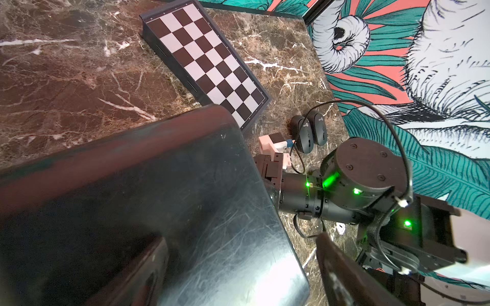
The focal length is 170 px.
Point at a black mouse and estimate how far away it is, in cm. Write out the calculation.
Pixel: (305, 144)
Endpoints: (297, 115), (307, 153)
Size in the image = √((307 - 297)² + (153 - 115)²) = 39 px
Real size ≈ 9.5 cm
Depth = focal length × real size / size in the image = 170 × 9.5 / 39 = 41.4 cm
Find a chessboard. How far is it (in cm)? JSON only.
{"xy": [181, 26], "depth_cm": 30.6}
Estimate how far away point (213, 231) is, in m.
0.113
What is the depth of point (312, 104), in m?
0.524
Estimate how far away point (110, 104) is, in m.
0.259
